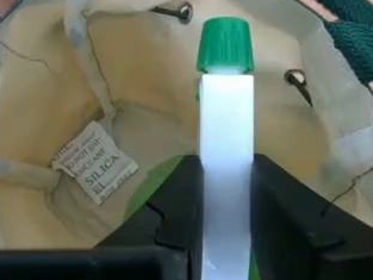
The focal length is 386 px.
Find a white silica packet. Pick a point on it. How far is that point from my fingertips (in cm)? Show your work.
Where the fingertips would meet: pixel (222, 170), depth ~ 10.9 cm
White silica packet: pixel (94, 165), depth ~ 23.1 cm
Forward = object depth - fingertip depth = 23.1 - 10.9 = 12.2 cm
Right of the fingertips ~ -6.5 cm
Down from the fingertips ~ 1.8 cm
Straight-line distance = sqrt(forward**2 + right**2 + down**2) = sqrt(12.2**2 + (-6.5)**2 + 1.8**2) = 13.9 cm
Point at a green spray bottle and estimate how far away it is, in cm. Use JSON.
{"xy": [225, 114], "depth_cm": 9.9}
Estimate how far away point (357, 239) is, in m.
0.061
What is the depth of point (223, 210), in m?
0.097
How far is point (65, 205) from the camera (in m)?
0.227
